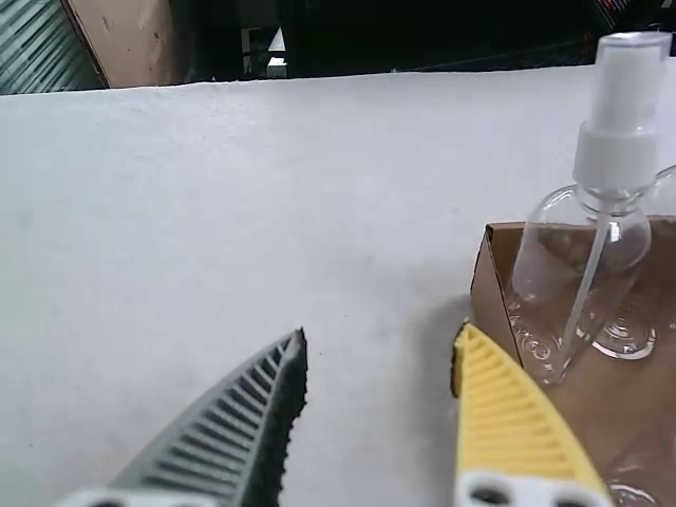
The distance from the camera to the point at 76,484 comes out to 20.4 centimetres.
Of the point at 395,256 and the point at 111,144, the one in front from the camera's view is the point at 395,256.
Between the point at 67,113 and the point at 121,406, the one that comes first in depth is the point at 121,406.
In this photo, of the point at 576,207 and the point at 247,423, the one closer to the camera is the point at 247,423.
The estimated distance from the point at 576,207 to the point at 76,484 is 22.7 centimetres.
